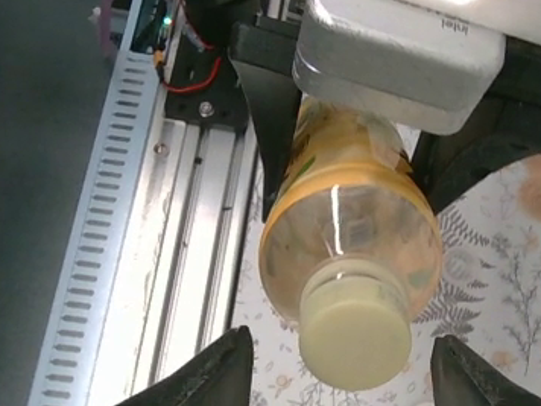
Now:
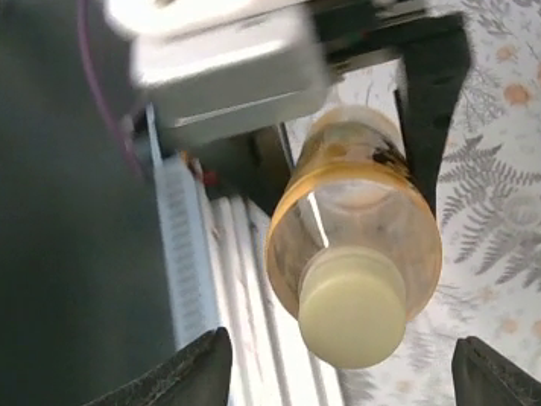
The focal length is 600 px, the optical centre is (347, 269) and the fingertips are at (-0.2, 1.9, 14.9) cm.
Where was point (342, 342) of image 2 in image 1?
[346, 365]
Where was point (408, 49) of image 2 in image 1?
[512, 105]
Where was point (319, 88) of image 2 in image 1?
[463, 116]
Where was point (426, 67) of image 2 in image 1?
[517, 129]
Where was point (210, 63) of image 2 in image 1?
[398, 40]
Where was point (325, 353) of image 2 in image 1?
[327, 372]
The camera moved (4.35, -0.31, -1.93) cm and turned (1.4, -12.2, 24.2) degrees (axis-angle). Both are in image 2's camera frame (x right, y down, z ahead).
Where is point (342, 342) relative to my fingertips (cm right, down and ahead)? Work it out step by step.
In image 1: (346, 365)
Lens distortion: small
Corrected for the turn = (346, 365) rotated by (-1.4, 12.2, -24.2) degrees = (517, 347)
Shift in x = 517 − 342 = 175 px
Pixels from centre = 517 − 347 = 170 px
Depth = (focal length × move right − pixels from centre × move ahead) / shift = (600 × 4.35 − 170 × (-1.93)) / 175 = (2610 − (-328.1)) / 175 = 2938.1 / 175 = 16.8 cm
Right of the camera = (x − centre x) × depth / focal length = (342 − 347) × 16.8 / 600 = -0.1 cm
Down from the camera = (y − centre y) × depth / focal length = (342 − 269) × 16.8 / 600 = 2.0 cm
From the fingertips = (right, down, depth) − fingertips = (-0.1, 2.0, 16.8) − (-0.2, 1.9, 14.9) = (0.1, 0.1, 1.9) cm
If I closed now, would that point be between the fingertips? maybe
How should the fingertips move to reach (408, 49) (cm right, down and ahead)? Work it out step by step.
In image 1: (512, 105)
Lens distortion: small
Corrected for the turn = (512, 105) rotated by (-1.4, 12.2, -24.2) degrees = (567, 25)
Shift in x = 567 − 408 = 159 px
Pixels from centre = 567 − 347 = 220 px
Depth = (focal length × move right − pixels from centre × move ahead) / shift = (600 × 4.35 − 220 × (-1.93)) / 159 = (2610 − (-424.6)) / 159 = 3034.6 / 159 = 19.1 cm
Right of the camera = (x − centre x) × depth / focal length = (408 − 347) × 19.1 / 600 = 1.9 cm
Down from the camera = (y − centre y) × depth / focal length = (49 − 269) × 19.1 / 600 = -7.0 cm
From the fingertips = (right, down, depth) − fingertips = (1.9, -7.0, 19.1) − (-0.2, 1.9, 14.9) = (2.1, -8.9, 4.2) cm
If I closed now, would that point be between the fingertips? no
